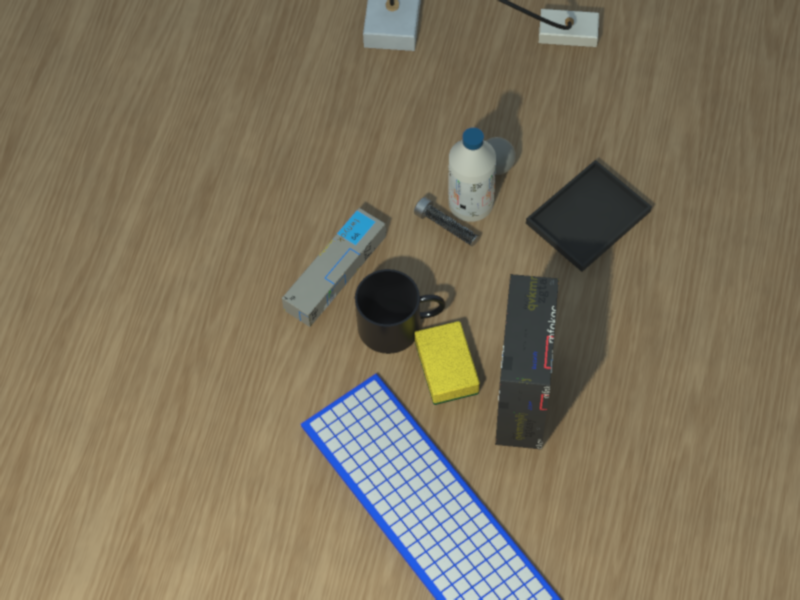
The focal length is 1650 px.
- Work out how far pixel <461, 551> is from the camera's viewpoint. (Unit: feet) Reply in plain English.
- That's 7.2 feet.
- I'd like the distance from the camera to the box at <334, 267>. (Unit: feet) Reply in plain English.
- I'd say 7.8 feet.
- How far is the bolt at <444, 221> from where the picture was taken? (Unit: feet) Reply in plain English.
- Somewhere near 8.0 feet.
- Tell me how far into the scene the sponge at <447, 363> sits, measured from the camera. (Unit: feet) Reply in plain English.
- Depth: 7.6 feet.
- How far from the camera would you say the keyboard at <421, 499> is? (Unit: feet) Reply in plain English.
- About 7.3 feet from the camera.
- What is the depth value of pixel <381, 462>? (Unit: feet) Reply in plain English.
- Looks like 7.4 feet.
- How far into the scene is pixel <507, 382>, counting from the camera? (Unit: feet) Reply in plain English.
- Somewhere near 6.9 feet.
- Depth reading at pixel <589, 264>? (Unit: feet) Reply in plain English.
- 7.9 feet from the camera.
